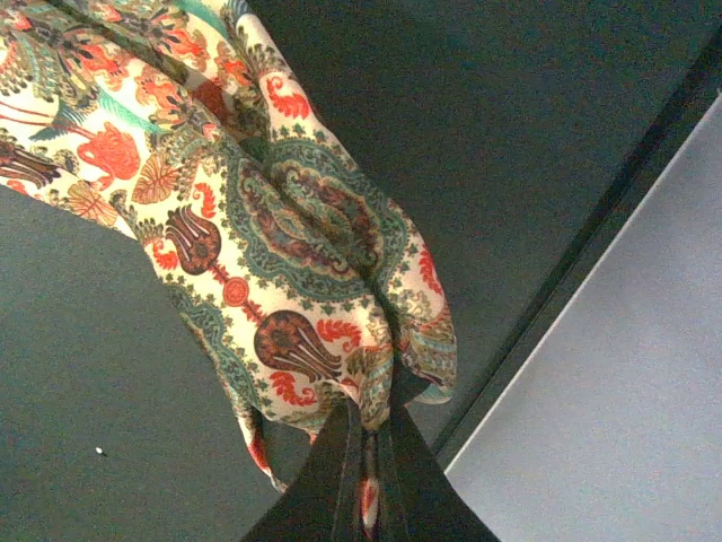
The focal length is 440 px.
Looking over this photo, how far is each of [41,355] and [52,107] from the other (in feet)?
0.310

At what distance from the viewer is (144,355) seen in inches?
6.12

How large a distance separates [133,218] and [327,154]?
4.9cm

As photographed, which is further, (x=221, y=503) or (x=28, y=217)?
(x=221, y=503)

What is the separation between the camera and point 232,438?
17.9 centimetres

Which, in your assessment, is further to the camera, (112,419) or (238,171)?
(112,419)

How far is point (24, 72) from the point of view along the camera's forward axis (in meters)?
0.097

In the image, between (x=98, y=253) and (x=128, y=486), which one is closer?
(x=98, y=253)

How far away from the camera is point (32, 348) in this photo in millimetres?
151

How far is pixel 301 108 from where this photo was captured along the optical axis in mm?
105

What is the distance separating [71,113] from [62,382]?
0.343 feet

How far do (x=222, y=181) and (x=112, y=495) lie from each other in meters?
0.163

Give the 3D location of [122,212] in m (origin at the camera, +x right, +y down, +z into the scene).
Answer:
(-0.056, -0.014, 0.105)

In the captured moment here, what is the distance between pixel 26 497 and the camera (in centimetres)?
18.4

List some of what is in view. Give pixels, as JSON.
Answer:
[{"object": "black frame rail", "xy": [631, 191]}]

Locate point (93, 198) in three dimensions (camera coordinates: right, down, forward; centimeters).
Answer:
(-6.5, -1.8, 10.7)

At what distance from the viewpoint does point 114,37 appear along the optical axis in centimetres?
10.4

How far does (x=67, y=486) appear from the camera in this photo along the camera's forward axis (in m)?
0.183
